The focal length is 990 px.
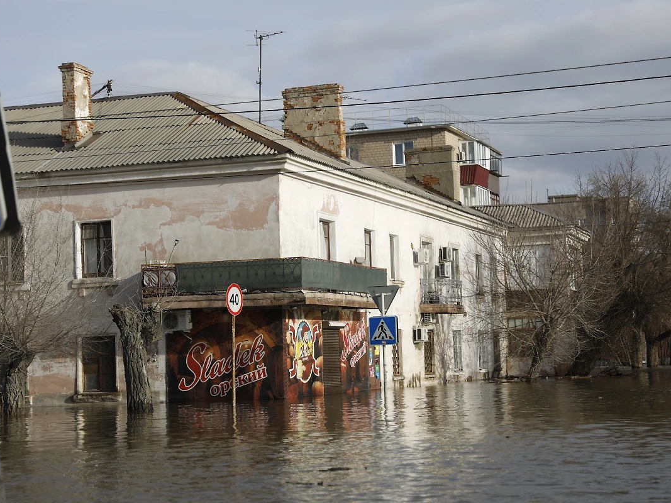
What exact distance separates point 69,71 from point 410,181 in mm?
20528

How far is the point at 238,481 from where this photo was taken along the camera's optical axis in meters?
9.94

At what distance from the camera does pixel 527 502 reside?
8.25m

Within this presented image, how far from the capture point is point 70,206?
1105 inches

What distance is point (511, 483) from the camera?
930 cm

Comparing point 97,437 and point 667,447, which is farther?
point 97,437

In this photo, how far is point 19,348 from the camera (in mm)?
23004

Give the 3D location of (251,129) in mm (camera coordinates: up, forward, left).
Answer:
(3721, 30223, 2557)

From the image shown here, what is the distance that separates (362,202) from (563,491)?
23147 millimetres

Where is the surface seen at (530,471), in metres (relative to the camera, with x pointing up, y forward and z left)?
(-2.26, 10.08, -1.99)

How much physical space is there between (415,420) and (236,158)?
436 inches

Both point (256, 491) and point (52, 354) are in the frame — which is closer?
point (256, 491)

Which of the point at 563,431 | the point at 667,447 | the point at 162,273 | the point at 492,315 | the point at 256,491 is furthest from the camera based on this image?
the point at 492,315

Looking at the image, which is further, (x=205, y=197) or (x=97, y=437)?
(x=205, y=197)

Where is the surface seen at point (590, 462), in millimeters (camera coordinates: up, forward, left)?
(-2317, 10808, -2797)

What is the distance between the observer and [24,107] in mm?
34865

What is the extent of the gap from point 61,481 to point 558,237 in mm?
31292

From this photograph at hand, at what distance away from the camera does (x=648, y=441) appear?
12815 millimetres

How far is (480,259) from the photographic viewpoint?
141ft

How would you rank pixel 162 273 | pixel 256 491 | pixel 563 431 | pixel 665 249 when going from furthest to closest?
pixel 665 249
pixel 162 273
pixel 563 431
pixel 256 491

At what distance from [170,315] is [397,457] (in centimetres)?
1546

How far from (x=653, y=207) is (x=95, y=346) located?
102 feet

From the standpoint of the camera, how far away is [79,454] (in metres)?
13.2
